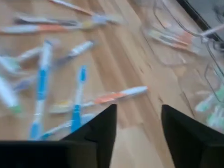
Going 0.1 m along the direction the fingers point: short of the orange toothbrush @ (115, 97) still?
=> yes
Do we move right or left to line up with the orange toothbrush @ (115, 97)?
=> left
